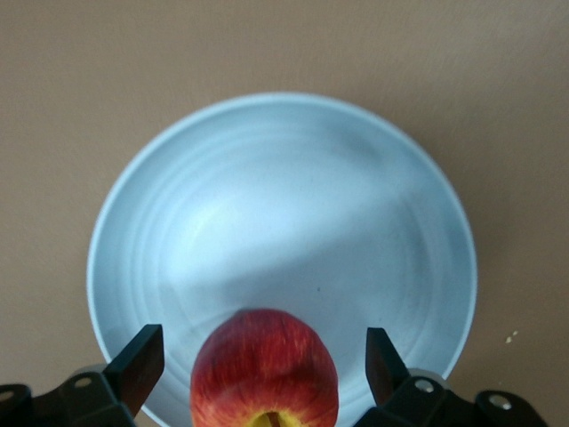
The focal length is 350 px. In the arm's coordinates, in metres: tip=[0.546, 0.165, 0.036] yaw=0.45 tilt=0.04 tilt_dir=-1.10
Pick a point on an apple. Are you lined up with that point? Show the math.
Apple: at (264, 365)
Going straight down, the gripper lands at: (265, 347)
Gap right in the picture ≈ 0.000 m
Gap up in the picture ≈ 0.001 m
Picture right, in the arm's axes = (cos(yaw), sin(yaw)) = (cos(0.45), sin(0.45)) = (0.900, 0.435)
Picture up, in the arm's axes = (-sin(yaw), cos(yaw)) = (-0.435, 0.900)
Move = gap right × picture right + gap up × picture up = 0.000 × (0.900, 0.435) + 0.001 × (-0.435, 0.900) = (0.000, 0.001) m
New position = tip + move = (0.546, 0.165) + (0.000, 0.001) = (0.546, 0.166) m
Distance to move = √(0.000² + 0.001²) = 0.001 m
Lined up (within 0.02 m)? 0.001 < 0.02, so yes
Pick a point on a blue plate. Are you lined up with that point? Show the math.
Blue plate: at (285, 205)
Going straight down, the gripper lands at: (265, 347)
Gap right in the picture ≈ 0.010 m
Gap up in the picture ≈ 0.065 m
Picture right, in the arm's axes = (cos(yaw), sin(yaw)) = (cos(0.45), sin(0.45)) = (0.900, 0.435)
Picture up, in the arm's axes = (-sin(yaw), cos(yaw)) = (-0.435, 0.900)
Move = gap right × picture right + gap up × picture up = 0.010 × (0.900, 0.435) + 0.065 × (-0.435, 0.900) = (-0.019, 0.063) m
New position = tip + move = (0.546, 0.165) + (-0.019, 0.063) = (0.527, 0.228) m
Distance to move = √((-0.019)² + 0.063²) = 0.066 m
Lined up (within 0.02 m)? 0.066 ≥ 0.02, so no
